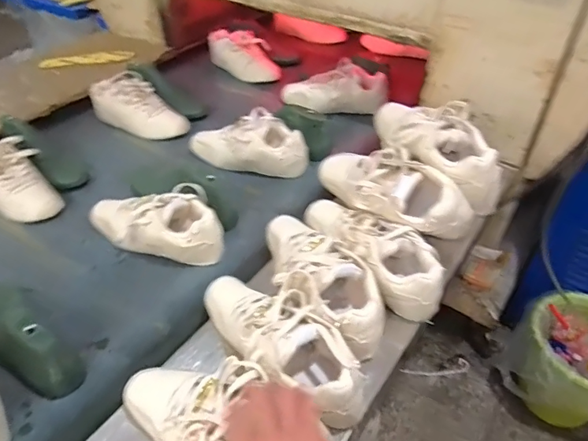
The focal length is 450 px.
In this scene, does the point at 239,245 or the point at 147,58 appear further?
the point at 147,58

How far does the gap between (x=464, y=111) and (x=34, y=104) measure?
1.15 metres

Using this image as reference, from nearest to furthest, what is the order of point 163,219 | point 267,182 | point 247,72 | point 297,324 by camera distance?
point 297,324
point 163,219
point 267,182
point 247,72

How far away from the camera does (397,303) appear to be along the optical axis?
60.9 cm

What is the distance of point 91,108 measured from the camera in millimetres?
1161

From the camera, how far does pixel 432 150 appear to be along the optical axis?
2.235 feet

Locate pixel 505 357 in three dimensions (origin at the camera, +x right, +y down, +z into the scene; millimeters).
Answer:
(653, 423, 1397)

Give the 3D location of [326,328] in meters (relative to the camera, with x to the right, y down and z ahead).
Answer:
(0.037, 0.126, 0.527)

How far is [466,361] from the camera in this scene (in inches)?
60.08

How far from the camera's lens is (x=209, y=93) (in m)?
1.28

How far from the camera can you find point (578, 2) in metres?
0.72

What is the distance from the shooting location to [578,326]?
1.34 meters

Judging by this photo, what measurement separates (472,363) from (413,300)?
1.08 m

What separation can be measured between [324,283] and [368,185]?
183mm

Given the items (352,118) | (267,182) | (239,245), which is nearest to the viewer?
(239,245)

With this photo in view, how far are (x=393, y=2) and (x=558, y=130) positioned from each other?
402 mm

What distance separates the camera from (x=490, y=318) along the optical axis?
4.614 feet

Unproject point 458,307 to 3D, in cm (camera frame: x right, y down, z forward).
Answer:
(53.0, 28.0, 145.5)

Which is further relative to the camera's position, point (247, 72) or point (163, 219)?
point (247, 72)

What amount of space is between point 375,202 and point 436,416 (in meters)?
1.02

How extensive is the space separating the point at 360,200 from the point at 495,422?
3.595 ft

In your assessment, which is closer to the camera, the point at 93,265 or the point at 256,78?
the point at 93,265

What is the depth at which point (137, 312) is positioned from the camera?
714 millimetres
